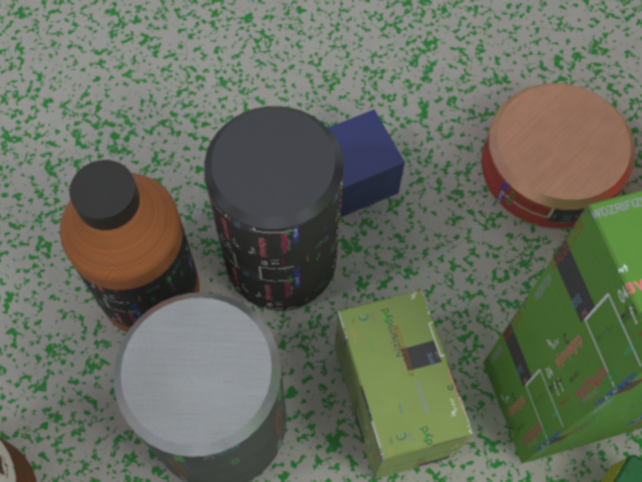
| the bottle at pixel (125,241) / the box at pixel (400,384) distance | 149 millimeters. |
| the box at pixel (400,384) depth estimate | 427 millimeters. |
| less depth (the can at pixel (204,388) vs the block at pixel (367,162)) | The can. |
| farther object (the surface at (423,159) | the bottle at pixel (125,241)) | The surface at (423,159). |
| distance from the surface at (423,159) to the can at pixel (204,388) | 236 millimeters. |
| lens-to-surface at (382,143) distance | 509 millimeters. |
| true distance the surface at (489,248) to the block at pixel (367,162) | 91 millimeters. |
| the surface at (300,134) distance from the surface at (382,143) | 104 millimeters. |
